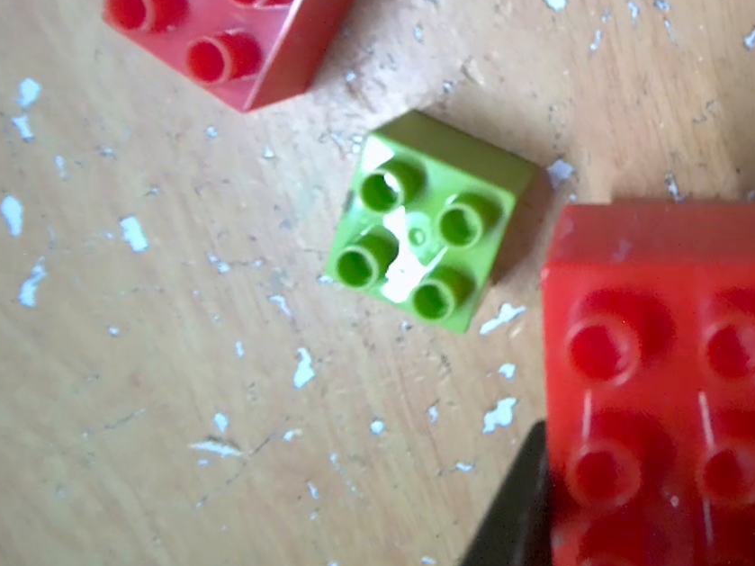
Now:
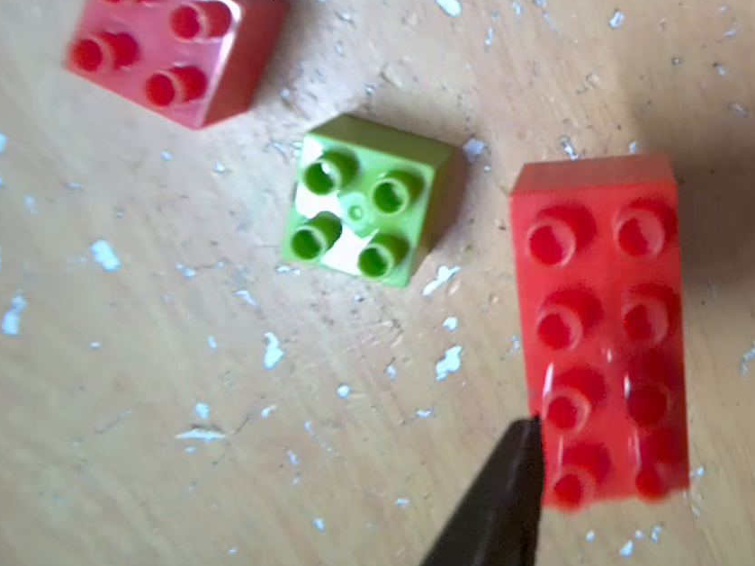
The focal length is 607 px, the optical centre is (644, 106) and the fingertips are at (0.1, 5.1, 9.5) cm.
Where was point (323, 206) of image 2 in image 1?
[380, 222]
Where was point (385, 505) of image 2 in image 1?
[408, 561]
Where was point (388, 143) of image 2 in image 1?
[462, 156]
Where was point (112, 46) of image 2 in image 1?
[157, 1]
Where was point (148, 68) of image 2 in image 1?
[194, 32]
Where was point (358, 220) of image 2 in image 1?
[418, 246]
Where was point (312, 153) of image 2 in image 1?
[374, 157]
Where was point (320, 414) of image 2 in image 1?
[348, 448]
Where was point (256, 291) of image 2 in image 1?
[293, 299]
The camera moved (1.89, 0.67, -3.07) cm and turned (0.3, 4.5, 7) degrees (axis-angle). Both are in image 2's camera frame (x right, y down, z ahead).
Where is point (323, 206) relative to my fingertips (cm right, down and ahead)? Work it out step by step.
Same point in image 1: (380, 222)
Lens distortion: small
Corrected for the turn = (380, 222) rotated by (-0.3, -4.5, -7) degrees = (338, 265)
Parallax in y = 265 - 206 = 59 px
Pixels from centre = 265 - 106 = 159 px
Depth = (focal length * move down - pixels from centre * move ahead) / parallax = (607 * 0.67 - 159 * (-3.07)) / 59 = (406.69 - (-488.13)) / 59 = 894.82 / 59 = 15.2 cm
Right of the camera: about -8.1 cm
Down from the camera: about 2.3 cm
Offset = (right, down, depth) - fingertips = (-8.1, 2.3, 15.2) - (0.1, 5.1, 9.5) = (-8.2, -2.8, 5.7) cm
Is that point where the fingertips would close? no
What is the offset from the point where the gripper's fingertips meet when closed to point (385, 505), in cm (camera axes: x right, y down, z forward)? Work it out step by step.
Same point in image 1: (408, 561)
Lens distortion: small
Corrected for the turn = (408, 561) rotated by (-0.3, -4.5, -7) degrees = (411, 609)
Parallax in y = 609 - 505 = 104 px
Pixels from centre = 609 - 106 = 503 px
Depth = (focal length * move down - pixels from centre * move ahead) / parallax = (607 * 0.67 - 503 * (-3.07)) / 104 = (406.69 - (-1544.21)) / 104 = 1950.9 / 104 = 18.8 cm
Right of the camera: about -8.1 cm
Down from the camera: about 11.6 cm
Offset = (right, down, depth) - fingertips = (-8.1, 11.6, 18.8) - (0.1, 5.1, 9.5) = (-8.2, 6.5, 9.3) cm
Is that point where the fingertips would close? no
